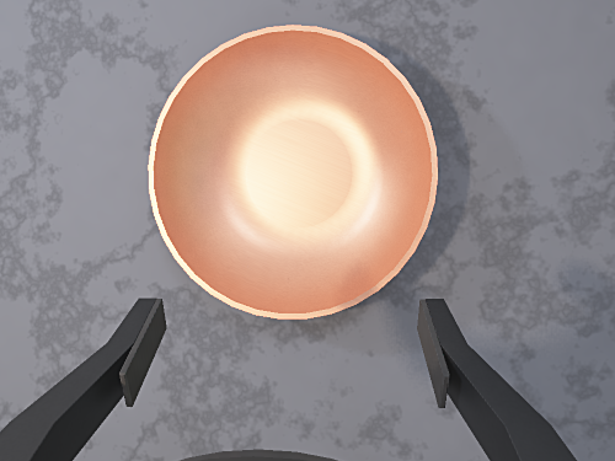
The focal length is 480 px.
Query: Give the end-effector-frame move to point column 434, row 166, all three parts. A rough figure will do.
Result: Travel 0.07 m to the right, 0.01 m up and 0.10 m forward.
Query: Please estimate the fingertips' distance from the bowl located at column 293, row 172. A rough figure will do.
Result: roughly 0.14 m
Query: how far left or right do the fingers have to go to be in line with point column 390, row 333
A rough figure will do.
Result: 0.05 m to the right, more or less.
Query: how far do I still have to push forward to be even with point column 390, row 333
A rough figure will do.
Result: Close to 0.10 m.
